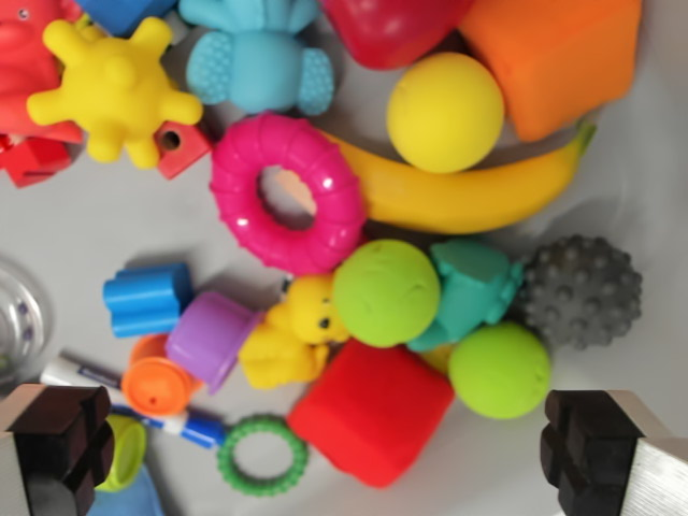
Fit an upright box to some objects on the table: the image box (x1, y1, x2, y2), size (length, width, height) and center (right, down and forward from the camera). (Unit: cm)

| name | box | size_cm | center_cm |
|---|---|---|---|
| gray spiky ball | [516, 235, 642, 348] | [6.3, 5.4, 6.6] | [13.5, 1.6, 32.6] |
| purple cup | [166, 292, 263, 395] | [4.4, 4.0, 5.7] | [-7.8, 4.1, 33.4] |
| blue marker | [41, 357, 227, 448] | [12.2, 1.9, 1.8] | [-13.7, 9.5, 37.0] |

